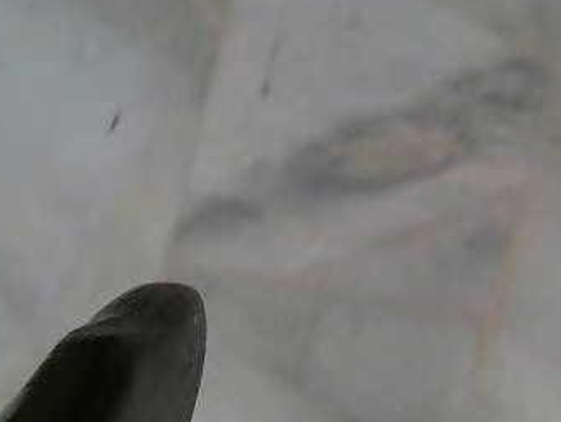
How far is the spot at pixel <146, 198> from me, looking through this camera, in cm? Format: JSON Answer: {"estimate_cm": 70.6}
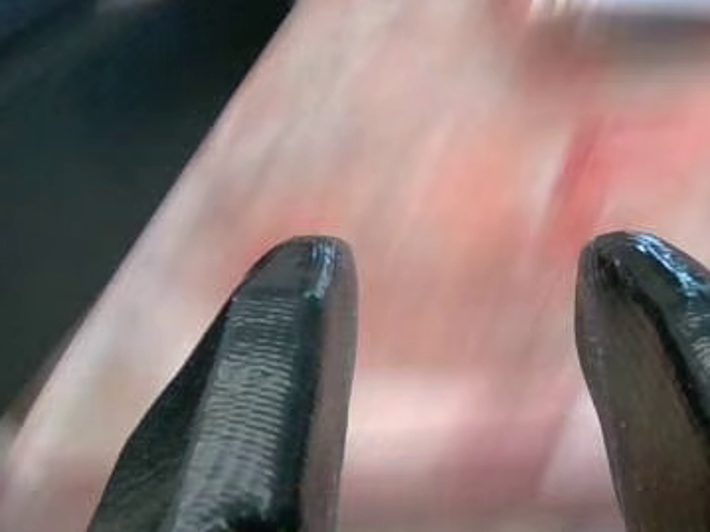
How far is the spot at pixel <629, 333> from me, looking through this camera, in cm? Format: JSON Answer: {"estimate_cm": 8.0}
